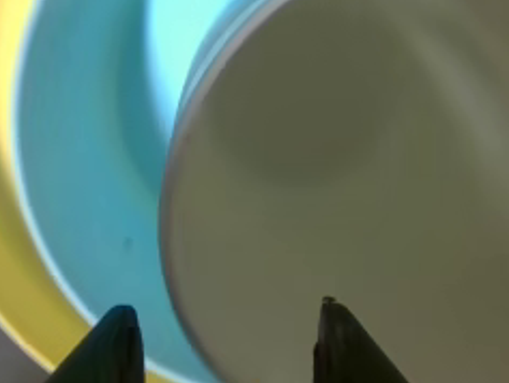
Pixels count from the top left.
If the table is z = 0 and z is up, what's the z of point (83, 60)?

0 cm

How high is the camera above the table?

18 cm

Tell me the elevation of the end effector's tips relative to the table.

10 cm

